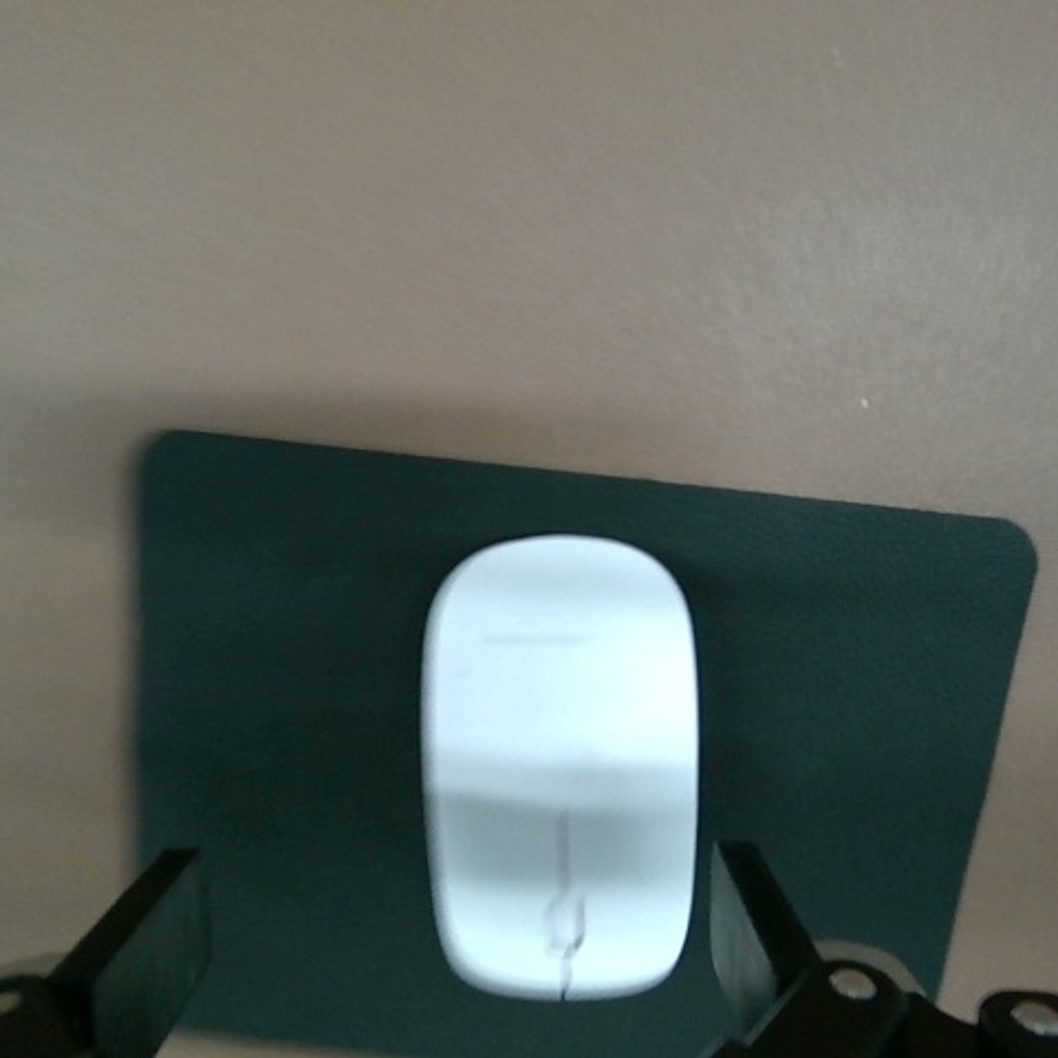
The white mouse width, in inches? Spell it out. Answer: two inches
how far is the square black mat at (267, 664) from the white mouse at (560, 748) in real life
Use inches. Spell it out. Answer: three inches
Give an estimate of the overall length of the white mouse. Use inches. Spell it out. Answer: four inches
